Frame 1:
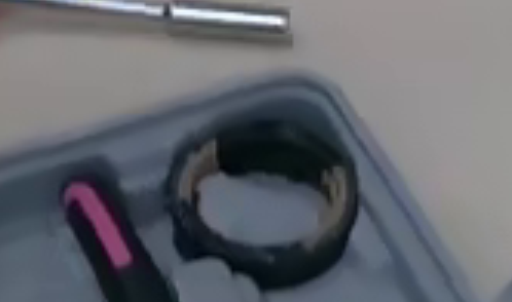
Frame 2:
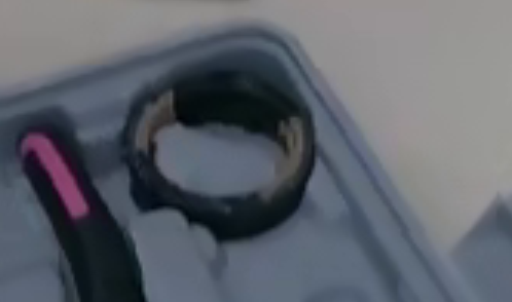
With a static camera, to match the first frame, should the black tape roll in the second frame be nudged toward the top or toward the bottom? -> Toward the bottom.
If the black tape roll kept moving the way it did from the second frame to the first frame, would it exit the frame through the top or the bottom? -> The bottom.
